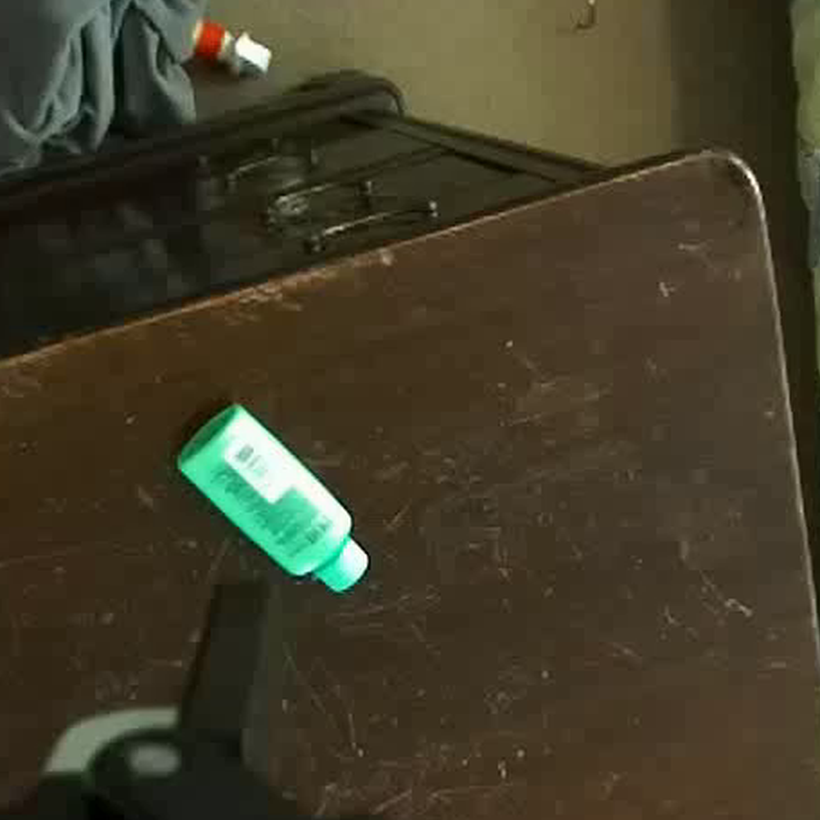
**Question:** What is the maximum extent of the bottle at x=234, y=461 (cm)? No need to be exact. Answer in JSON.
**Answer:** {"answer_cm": 10}

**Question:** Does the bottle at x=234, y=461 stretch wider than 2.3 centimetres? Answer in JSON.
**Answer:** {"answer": true}

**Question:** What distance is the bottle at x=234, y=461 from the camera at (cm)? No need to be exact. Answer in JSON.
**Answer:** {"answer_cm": 57}

